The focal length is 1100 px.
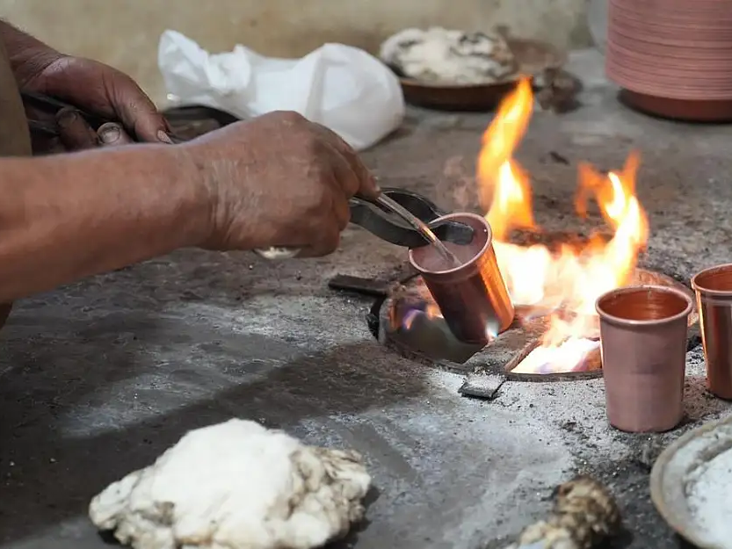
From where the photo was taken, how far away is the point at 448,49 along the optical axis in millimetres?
3983

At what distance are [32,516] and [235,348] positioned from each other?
2.07 ft

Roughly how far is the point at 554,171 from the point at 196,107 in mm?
1217

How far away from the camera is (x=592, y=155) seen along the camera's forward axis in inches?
134

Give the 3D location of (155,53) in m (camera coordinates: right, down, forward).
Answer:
(-0.81, -0.85, 4.24)

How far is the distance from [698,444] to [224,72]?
2.40 m

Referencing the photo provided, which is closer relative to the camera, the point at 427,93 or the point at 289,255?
the point at 289,255

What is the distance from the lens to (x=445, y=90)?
3.88 metres

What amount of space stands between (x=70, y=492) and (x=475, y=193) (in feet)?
5.36

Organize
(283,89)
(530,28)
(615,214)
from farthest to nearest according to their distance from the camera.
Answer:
(530,28) > (283,89) > (615,214)

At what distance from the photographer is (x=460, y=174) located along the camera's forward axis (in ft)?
10.8

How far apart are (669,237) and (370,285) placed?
0.79 m

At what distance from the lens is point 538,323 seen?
7.67 ft

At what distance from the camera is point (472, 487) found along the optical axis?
70.2 inches

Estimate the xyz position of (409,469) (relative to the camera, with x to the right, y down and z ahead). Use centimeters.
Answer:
(7, 33, 185)

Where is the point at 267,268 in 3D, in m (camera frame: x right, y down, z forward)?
(-0.24, -0.02, 2.70)

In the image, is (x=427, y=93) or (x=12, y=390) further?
(x=427, y=93)

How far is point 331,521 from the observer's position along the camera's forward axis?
1.60 m

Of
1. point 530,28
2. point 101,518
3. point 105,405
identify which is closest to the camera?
point 101,518

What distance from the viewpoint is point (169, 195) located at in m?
1.62

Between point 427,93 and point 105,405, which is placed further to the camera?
point 427,93

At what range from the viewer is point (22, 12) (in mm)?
4041

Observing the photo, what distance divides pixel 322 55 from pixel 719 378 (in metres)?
2.10
